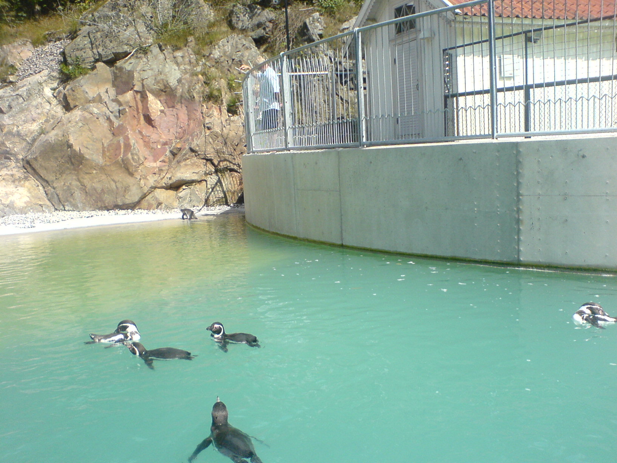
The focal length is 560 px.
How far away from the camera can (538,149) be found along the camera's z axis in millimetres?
6938

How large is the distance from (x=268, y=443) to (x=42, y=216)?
1491 centimetres

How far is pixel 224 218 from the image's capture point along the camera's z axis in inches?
594

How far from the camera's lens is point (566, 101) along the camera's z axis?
6766 mm

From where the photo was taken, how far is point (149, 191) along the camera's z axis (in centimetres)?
1745

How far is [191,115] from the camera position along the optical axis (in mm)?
18547

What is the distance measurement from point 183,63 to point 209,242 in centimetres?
1072

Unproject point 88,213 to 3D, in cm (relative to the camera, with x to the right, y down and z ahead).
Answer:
(-662, -55, 1673)

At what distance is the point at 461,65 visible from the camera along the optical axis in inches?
359

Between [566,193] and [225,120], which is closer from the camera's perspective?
[566,193]

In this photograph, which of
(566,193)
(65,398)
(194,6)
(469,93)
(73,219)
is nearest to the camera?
(65,398)

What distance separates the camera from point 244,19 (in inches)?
894

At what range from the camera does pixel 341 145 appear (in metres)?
9.33

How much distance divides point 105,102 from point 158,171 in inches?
123

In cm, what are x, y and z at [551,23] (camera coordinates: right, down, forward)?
(321, -274, 736)

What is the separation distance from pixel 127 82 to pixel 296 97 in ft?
34.5

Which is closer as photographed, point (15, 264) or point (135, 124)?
point (15, 264)

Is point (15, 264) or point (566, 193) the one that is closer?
point (566, 193)

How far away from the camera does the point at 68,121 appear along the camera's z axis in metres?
17.6

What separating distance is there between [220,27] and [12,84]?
26.8 feet

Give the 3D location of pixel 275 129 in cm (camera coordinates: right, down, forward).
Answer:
(-67, -209, 1147)

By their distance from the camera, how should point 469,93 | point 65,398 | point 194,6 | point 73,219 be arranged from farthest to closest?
point 194,6
point 73,219
point 469,93
point 65,398

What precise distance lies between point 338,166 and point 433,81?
2.06 m
